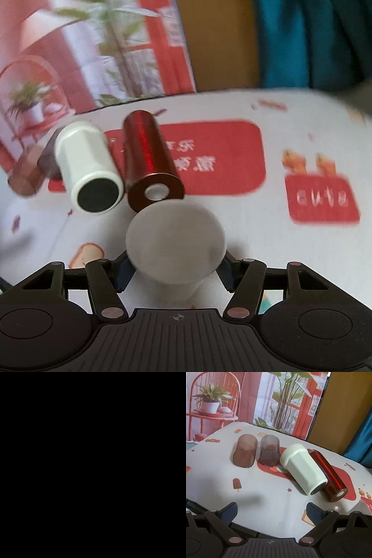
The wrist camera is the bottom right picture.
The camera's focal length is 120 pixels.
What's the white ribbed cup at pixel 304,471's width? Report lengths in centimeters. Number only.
7.5
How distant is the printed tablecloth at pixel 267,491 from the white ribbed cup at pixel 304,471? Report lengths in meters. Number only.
0.108
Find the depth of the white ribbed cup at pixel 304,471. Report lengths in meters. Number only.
0.308
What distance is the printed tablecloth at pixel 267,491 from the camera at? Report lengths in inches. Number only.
12.3
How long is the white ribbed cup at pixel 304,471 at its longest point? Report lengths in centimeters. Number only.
15.2
